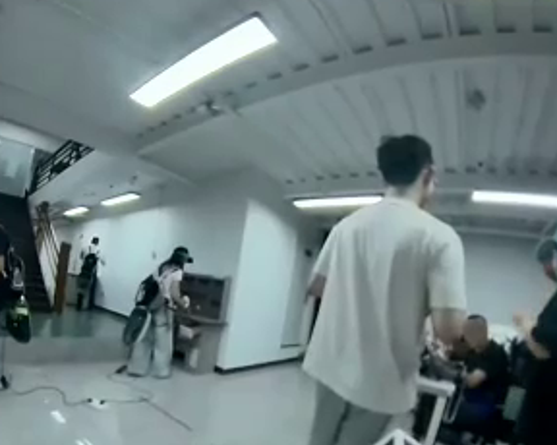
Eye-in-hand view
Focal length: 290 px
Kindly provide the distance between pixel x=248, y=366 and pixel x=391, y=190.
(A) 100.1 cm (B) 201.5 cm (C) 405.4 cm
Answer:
(C)
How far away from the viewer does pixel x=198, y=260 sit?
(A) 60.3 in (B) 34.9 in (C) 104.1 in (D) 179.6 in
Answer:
(D)
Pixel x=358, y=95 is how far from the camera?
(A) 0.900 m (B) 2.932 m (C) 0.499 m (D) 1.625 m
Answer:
(B)
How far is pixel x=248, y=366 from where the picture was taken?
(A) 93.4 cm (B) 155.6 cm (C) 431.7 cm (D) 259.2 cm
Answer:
(C)
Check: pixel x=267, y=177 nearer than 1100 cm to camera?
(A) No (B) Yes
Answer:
(B)
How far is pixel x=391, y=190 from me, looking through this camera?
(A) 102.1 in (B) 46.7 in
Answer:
(B)
